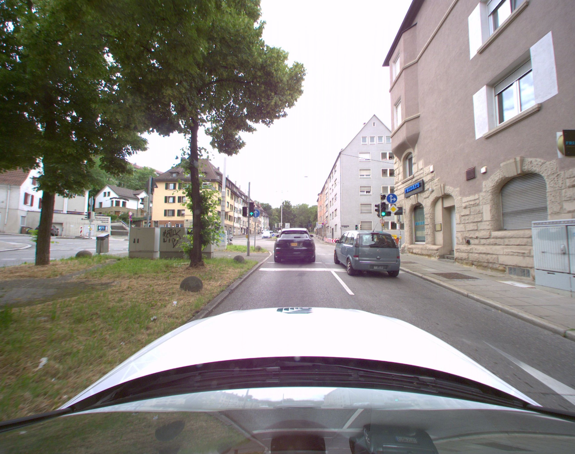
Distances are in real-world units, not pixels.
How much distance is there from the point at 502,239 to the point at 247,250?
1274 cm

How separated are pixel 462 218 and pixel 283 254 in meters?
7.61

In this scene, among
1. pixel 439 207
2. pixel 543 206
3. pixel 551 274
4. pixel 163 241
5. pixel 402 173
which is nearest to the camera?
pixel 551 274

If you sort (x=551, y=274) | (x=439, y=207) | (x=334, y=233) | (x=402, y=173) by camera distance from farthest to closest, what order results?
1. (x=334, y=233)
2. (x=402, y=173)
3. (x=439, y=207)
4. (x=551, y=274)

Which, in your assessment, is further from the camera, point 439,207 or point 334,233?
point 334,233

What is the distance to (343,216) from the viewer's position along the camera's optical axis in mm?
33135

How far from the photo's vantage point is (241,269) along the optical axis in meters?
7.22

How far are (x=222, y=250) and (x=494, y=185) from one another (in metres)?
14.3

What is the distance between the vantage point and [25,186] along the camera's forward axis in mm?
29043

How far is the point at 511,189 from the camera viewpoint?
23.5 feet

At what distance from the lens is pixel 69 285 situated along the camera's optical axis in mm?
4915

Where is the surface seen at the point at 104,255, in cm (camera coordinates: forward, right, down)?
(926, -803, 129)

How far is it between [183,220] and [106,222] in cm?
1364

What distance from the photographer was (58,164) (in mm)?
5928

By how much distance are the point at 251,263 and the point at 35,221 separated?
40.5m

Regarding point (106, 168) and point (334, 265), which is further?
point (334, 265)

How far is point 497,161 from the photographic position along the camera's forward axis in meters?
7.37

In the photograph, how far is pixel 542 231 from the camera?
17.5 ft

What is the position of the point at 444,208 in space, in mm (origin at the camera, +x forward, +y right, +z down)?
(10363, 7347, -841)

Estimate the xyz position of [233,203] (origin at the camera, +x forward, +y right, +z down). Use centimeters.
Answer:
(6008, -1625, -610)

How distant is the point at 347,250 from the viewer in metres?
7.63

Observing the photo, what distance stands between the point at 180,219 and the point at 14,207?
22.6 metres

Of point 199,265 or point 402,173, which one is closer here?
point 199,265
